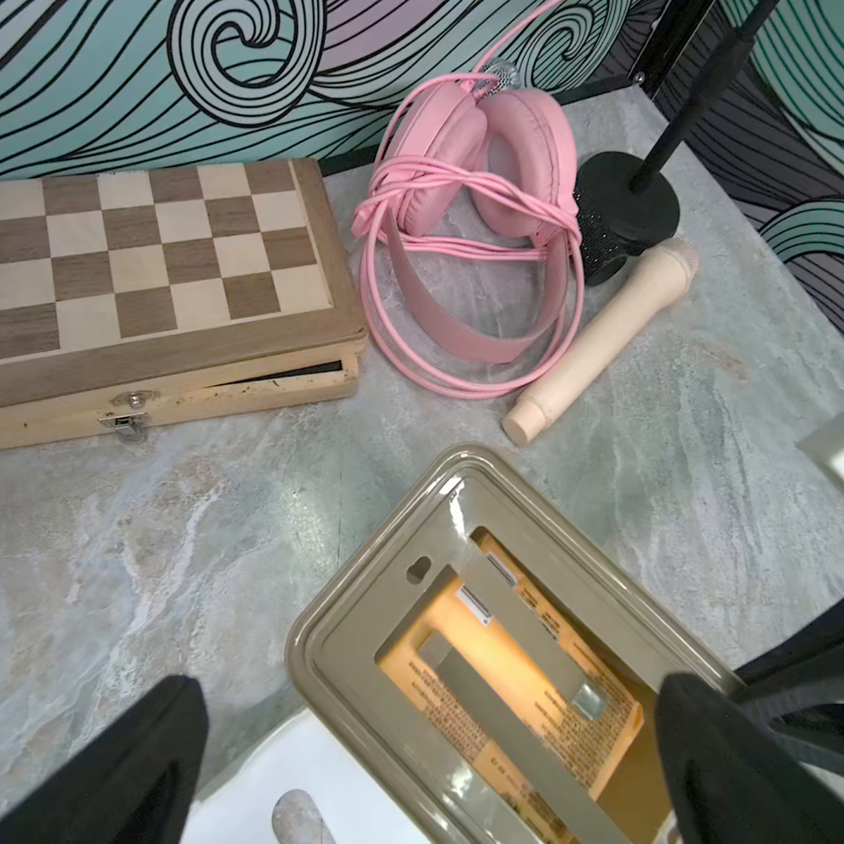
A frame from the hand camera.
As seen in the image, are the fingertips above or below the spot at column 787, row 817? Above.
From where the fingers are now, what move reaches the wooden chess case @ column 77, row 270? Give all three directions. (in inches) Left by 8.2 inches; up by 1.6 inches; forward by 9.0 inches.
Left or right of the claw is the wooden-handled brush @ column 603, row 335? Right.
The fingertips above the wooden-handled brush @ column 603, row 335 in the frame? No.
